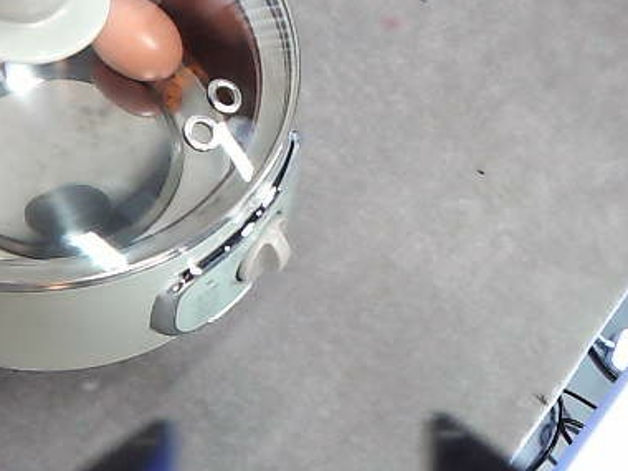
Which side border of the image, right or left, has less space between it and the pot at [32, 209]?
Left.
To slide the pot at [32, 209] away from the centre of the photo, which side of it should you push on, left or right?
Right.
